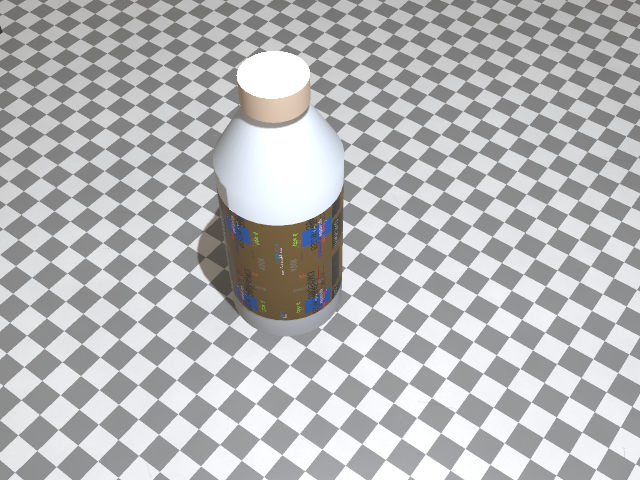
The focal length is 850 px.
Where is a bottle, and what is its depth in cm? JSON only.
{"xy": [281, 199], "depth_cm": 36.4}
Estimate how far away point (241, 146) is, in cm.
36.1
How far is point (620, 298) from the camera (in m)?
0.46
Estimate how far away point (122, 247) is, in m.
0.48
